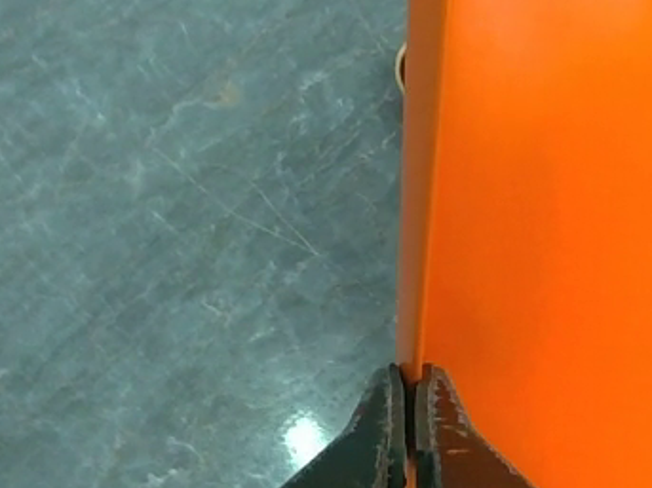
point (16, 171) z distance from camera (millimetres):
506
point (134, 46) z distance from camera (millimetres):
515
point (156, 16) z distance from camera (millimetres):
518
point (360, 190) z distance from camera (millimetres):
487
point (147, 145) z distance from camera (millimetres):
503
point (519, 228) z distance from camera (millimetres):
138
